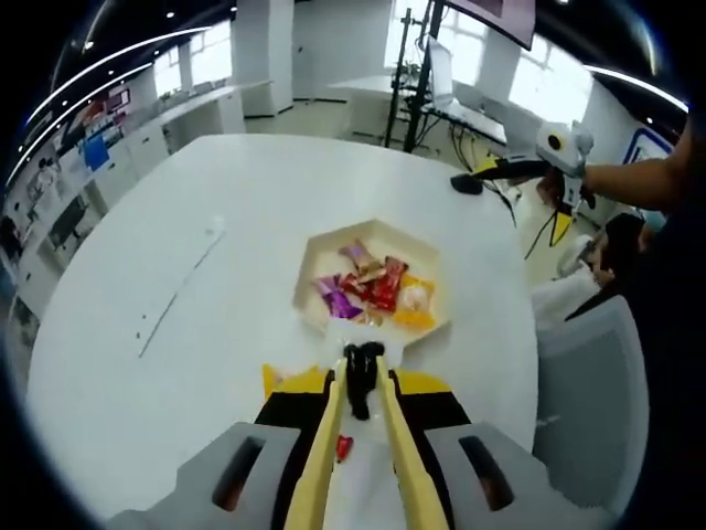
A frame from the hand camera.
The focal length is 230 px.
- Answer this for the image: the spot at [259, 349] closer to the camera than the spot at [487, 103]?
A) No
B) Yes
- B)
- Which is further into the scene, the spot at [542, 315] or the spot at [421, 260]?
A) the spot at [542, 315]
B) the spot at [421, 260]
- A)
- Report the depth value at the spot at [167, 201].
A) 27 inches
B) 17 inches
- B)
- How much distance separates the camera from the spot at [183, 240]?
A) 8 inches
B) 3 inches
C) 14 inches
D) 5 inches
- C)
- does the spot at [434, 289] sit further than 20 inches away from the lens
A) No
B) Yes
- A)
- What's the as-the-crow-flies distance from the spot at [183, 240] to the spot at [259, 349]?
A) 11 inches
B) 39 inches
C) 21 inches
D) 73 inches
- A)
